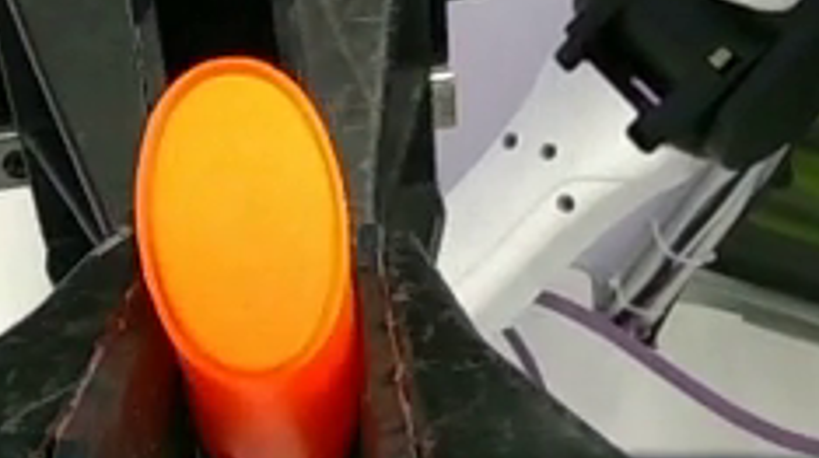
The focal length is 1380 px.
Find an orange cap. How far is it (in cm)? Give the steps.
Location: (239, 187)
Edge pixels: (148, 288), (350, 275)
Apparent size = √((350 − 148)² + (288 − 275)²) = 202 px
Real size ≈ 1.7 cm
Distance from the camera = focal length × real size ÷ apparent size = 1380 × 1.7 ÷ 202 = 11.6 cm
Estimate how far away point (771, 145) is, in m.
0.517
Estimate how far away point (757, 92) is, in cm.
49.4
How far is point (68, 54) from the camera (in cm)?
16.4
